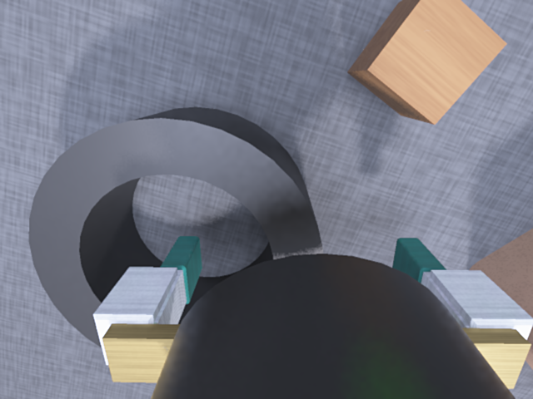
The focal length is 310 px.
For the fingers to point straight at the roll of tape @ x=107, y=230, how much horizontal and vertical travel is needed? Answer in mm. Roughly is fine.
85 to the left, 3 up
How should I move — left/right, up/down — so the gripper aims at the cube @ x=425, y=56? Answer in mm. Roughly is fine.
42 to the right, 74 up
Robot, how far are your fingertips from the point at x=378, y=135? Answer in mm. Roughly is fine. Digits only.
71
